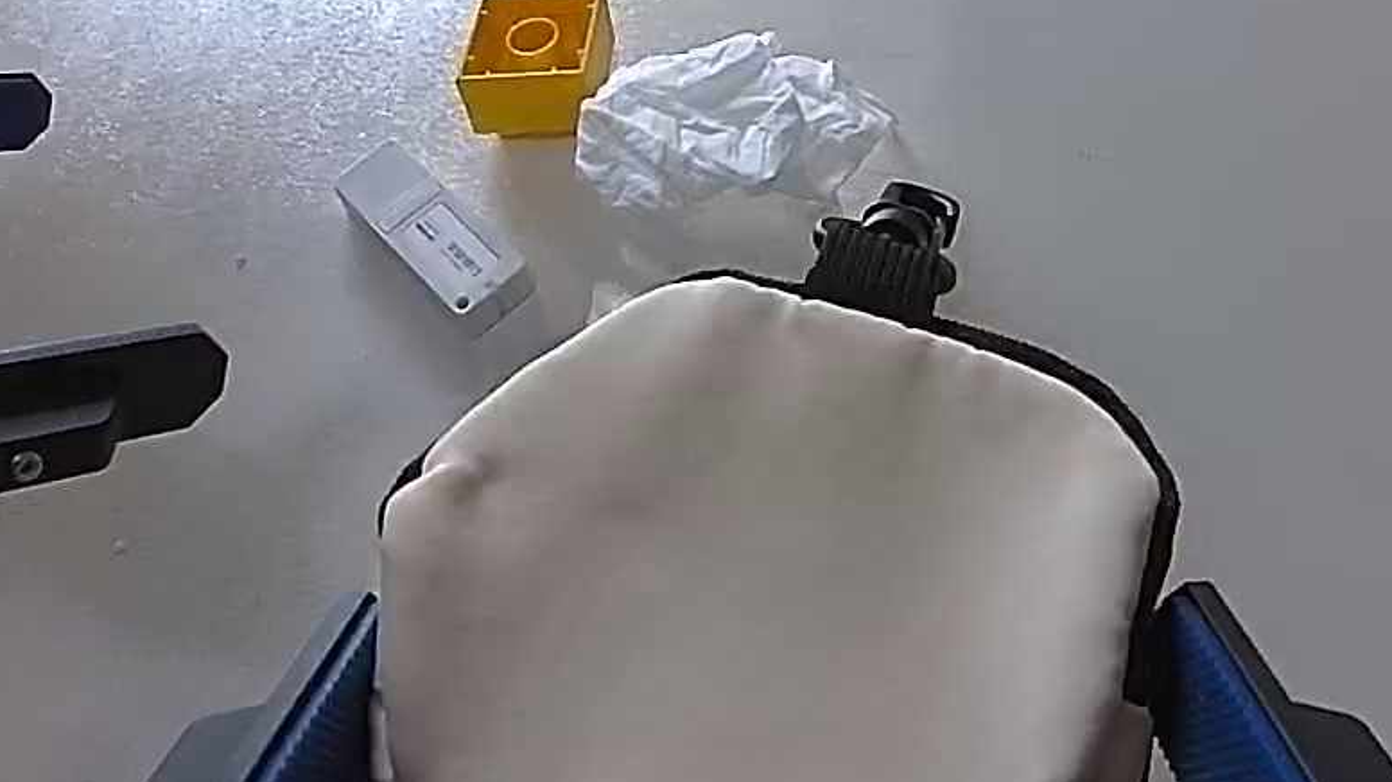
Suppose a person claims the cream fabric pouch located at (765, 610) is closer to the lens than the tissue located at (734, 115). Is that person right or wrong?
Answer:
right
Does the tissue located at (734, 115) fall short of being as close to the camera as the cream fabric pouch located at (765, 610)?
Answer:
yes
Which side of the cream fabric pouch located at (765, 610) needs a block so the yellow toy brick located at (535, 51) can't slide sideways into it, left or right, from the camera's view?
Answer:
left
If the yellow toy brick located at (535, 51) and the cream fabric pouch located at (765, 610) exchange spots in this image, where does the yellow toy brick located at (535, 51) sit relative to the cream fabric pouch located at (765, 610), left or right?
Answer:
right
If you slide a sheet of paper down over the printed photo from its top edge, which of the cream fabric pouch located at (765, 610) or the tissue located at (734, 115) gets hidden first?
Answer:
the tissue
